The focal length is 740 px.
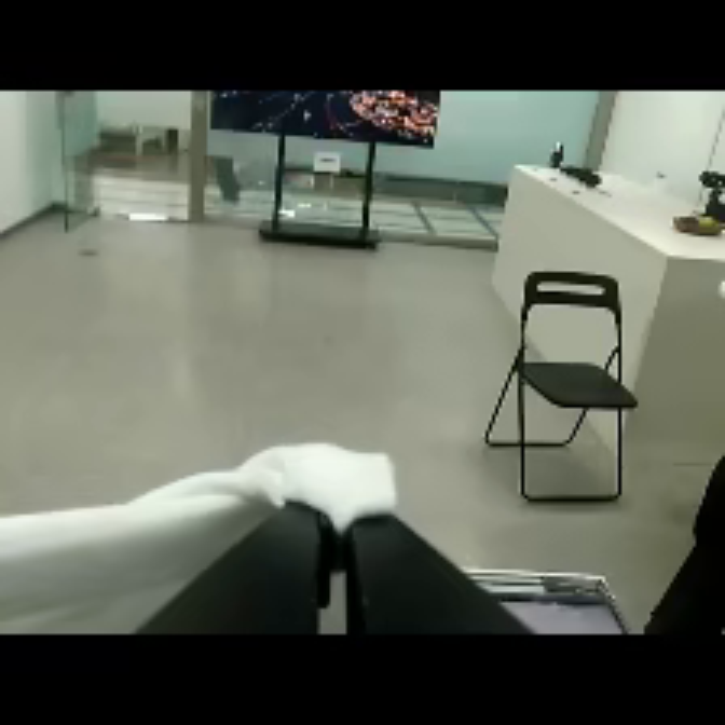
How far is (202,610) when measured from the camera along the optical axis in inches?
5.26

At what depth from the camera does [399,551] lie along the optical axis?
152 mm

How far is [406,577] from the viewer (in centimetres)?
13.9

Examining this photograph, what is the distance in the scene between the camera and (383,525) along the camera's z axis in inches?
6.67

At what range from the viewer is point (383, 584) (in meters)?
0.138
